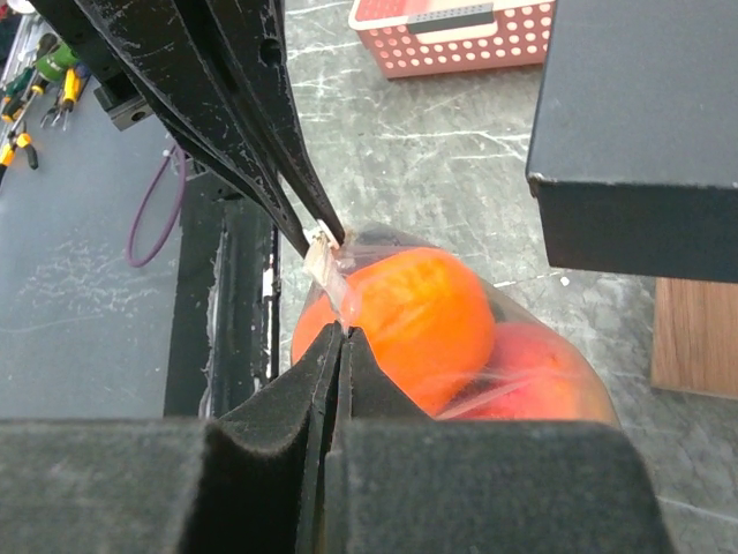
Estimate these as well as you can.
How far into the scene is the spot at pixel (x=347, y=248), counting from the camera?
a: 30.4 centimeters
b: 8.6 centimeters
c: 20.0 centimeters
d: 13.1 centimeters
c: 20.0 centimeters

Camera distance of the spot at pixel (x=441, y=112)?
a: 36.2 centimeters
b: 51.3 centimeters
b: 51.3 centimeters

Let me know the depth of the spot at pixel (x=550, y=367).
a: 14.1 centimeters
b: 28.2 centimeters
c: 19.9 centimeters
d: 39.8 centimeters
c: 19.9 centimeters

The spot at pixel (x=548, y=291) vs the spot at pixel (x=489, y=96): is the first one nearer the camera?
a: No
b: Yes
b: Yes

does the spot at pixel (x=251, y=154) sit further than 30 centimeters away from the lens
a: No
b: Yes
a: No

